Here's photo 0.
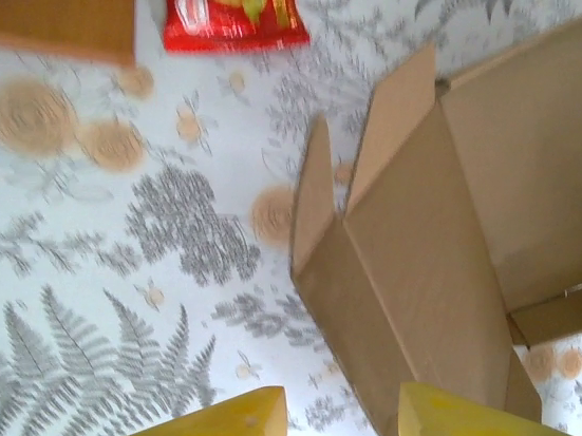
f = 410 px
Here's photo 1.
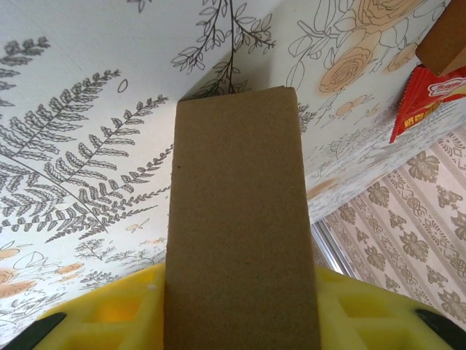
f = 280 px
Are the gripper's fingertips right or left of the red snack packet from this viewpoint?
left

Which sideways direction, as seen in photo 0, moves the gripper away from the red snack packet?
right

